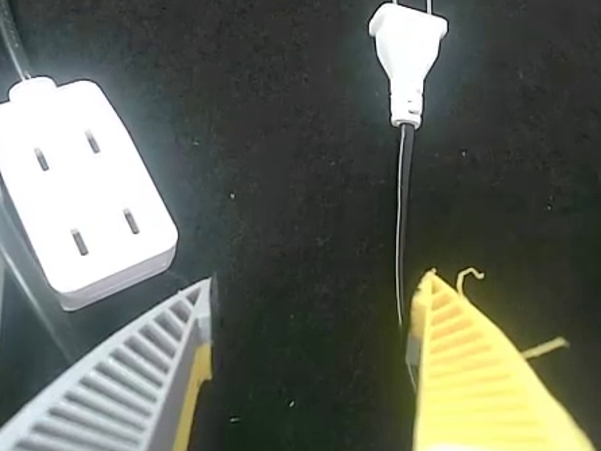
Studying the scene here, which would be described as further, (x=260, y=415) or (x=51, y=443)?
(x=260, y=415)

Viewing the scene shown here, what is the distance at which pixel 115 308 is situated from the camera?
155 mm

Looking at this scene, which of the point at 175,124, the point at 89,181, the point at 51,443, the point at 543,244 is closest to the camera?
the point at 51,443

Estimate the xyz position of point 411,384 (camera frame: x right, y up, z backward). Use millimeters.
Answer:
(30, -43, -173)

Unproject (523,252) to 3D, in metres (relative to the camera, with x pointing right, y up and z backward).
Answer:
(0.071, -0.008, -0.199)

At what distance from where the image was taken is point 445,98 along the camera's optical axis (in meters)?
0.210

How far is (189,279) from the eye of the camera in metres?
0.164

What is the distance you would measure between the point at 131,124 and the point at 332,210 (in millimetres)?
64

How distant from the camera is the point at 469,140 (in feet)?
0.680

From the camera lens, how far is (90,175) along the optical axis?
0.479 feet

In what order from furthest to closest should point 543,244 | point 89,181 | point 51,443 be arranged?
1. point 543,244
2. point 89,181
3. point 51,443

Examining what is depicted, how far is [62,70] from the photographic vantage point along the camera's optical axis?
0.561 ft

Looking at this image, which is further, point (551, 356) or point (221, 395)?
point (551, 356)

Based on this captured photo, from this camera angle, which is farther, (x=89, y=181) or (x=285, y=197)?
(x=285, y=197)

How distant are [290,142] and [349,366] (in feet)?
0.223

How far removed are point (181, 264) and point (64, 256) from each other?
0.034 meters

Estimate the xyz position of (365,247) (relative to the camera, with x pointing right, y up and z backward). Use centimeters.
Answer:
(1.9, -0.6, -18.3)

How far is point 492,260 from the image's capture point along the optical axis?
0.195 metres

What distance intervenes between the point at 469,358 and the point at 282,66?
4.74 inches

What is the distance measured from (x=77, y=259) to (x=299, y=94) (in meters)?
0.089

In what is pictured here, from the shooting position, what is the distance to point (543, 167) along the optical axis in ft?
0.700

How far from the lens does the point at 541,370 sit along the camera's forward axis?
18.8 centimetres

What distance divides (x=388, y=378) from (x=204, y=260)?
0.060 metres
